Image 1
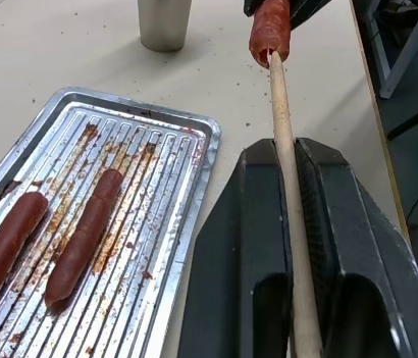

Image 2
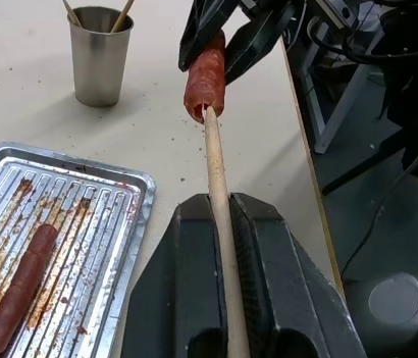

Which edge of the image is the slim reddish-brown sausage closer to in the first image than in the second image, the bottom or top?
top
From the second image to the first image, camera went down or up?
down
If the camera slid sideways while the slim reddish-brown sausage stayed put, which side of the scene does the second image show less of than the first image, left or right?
left
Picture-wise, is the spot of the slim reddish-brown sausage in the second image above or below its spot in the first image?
below
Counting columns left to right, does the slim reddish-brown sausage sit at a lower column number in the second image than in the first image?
yes
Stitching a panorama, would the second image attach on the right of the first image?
yes
